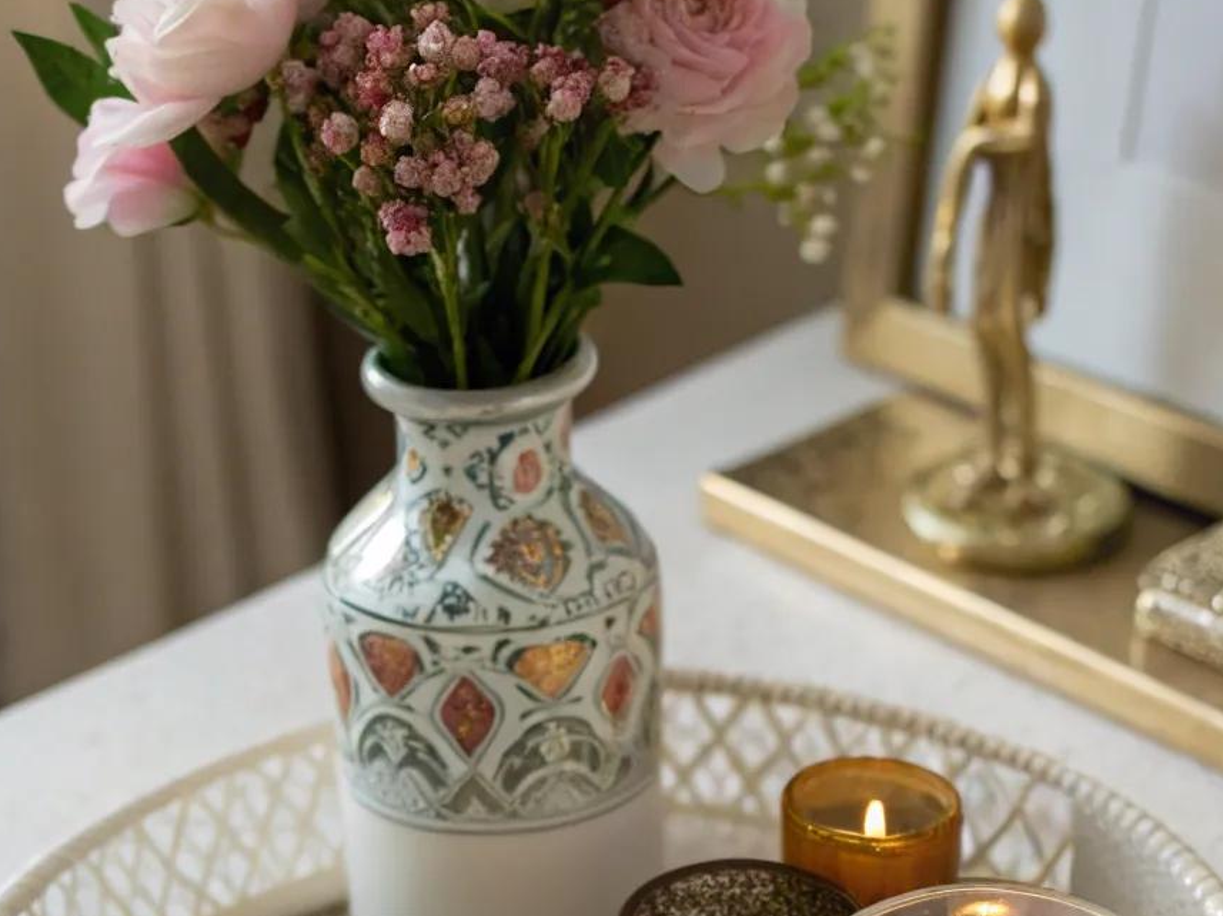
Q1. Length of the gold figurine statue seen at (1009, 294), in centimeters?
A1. about 17.7 cm

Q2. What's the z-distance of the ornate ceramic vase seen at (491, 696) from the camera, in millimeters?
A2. about 893 mm

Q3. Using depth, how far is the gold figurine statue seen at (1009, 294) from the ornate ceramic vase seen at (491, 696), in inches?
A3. about 11.4 in

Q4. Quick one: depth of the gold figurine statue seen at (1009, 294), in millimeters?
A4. about 1103 mm

